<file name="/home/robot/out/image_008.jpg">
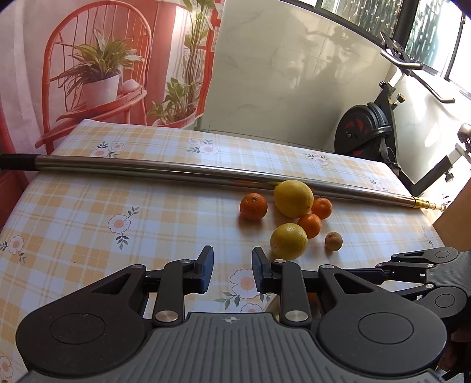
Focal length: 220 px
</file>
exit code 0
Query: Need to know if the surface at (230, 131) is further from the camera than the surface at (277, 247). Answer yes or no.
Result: yes
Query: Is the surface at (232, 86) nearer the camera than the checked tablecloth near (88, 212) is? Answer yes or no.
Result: no
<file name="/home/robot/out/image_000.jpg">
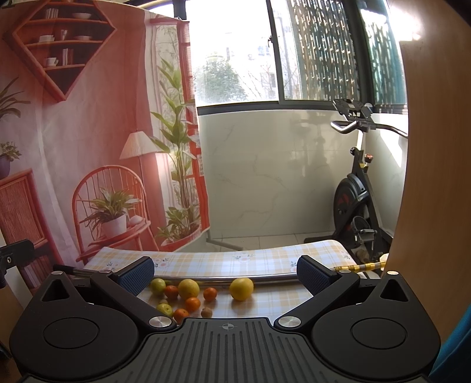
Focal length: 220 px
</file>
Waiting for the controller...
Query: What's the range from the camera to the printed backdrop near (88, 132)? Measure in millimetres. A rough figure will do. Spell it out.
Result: seven hundred seventy-six millimetres
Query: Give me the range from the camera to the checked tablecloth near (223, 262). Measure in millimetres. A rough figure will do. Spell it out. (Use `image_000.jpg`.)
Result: six hundred ninety-two millimetres
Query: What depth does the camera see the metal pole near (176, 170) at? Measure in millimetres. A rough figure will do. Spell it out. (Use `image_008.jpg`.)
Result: three hundred twenty-seven millimetres
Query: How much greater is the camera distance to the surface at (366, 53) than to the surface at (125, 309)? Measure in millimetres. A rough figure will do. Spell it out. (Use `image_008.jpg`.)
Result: one thousand thirty-eight millimetres
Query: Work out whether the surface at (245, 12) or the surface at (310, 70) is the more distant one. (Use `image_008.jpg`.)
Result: the surface at (310, 70)
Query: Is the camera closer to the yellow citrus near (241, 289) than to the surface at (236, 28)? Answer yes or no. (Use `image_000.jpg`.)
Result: yes
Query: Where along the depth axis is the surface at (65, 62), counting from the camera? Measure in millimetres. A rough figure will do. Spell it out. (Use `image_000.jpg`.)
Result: five hundred eighty-six millimetres
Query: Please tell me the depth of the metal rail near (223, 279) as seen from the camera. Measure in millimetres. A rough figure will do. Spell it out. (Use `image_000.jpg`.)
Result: five hundred sixty-seven millimetres
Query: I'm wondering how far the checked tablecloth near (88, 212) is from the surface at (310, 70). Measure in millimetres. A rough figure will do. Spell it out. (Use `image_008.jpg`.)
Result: one thousand four hundred sixty-nine millimetres
